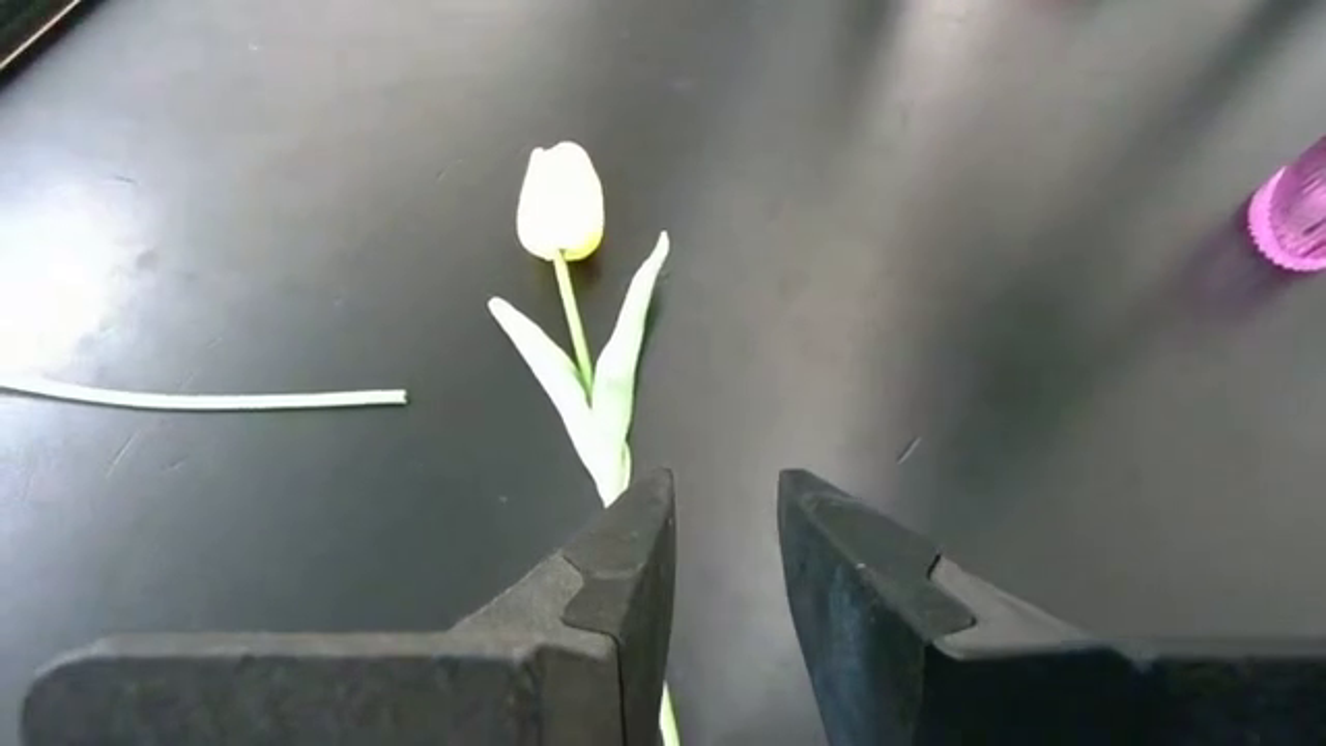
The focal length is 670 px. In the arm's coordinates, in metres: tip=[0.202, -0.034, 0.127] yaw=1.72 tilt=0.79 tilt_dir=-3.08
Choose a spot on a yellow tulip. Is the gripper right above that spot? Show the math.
Yellow tulip: pixel (562, 206)
Spot straight below the gripper: (666, 603)
Offset right in the image ≈ -0.043 m
Offset up in the image ≈ 0.148 m
Image right, in the arm's axes = (cos(yaw), sin(yaw)) = (cos(1.72), sin(1.72)) = (-0.149, 0.989)
Image up, in the arm's axes = (-sin(yaw), cos(yaw)) = (-0.989, -0.149)
Move = offset right * image right + offset up * image up = -0.043 * (-0.149, 0.989) + 0.148 * (-0.989, -0.149) = (-0.140, -0.065) m
New position = tip + move = (0.202, -0.034) + (-0.140, -0.065) = (0.062, -0.099) m
Length of the move = sqrt((-0.140)^2 + (-0.065)^2) = 0.154 m
Lined up (within 0.02 m)? 0.154 >= 0.02, so no
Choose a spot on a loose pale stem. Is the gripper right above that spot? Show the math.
Loose pale stem: pixel (214, 403)
Spot straight below the gripper: (666, 603)
Offset right in the image ≈ -0.174 m
Offset up in the image ≈ 0.073 m
Image right, in the arm's axes = (cos(yaw), sin(yaw)) = (cos(1.72), sin(1.72)) = (-0.149, 0.989)
Image up, in the arm's axes = (-sin(yaw), cos(yaw)) = (-0.989, -0.149)
Move = offset right * image right + offset up * image up = -0.174 * (-0.149, 0.989) + 0.073 * (-0.989, -0.149) = (-0.046, -0.183) m
New position = tip + move = (0.202, -0.034) + (-0.046, -0.183) = (0.156, -0.217) m
Length of the move = sqrt((-0.046)^2 + (-0.183)^2) = 0.189 m
Lined up (within 0.02 m)? 0.189 >= 0.02, so no
